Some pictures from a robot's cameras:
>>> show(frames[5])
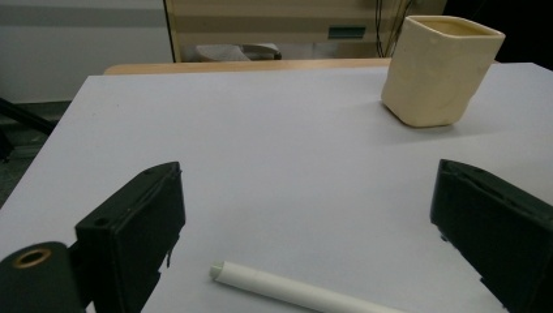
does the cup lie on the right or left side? right
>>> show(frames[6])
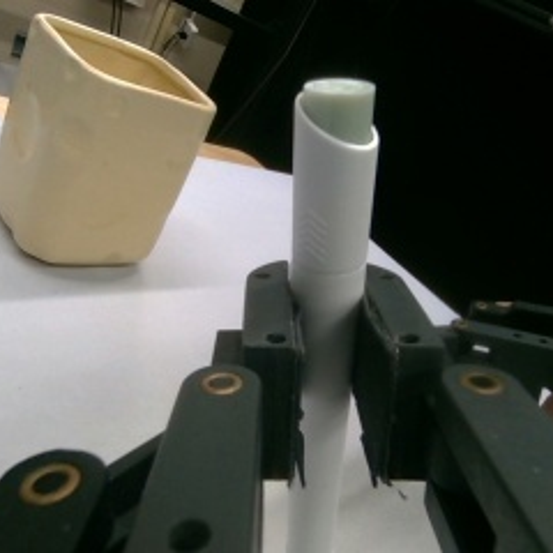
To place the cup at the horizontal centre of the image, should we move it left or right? right
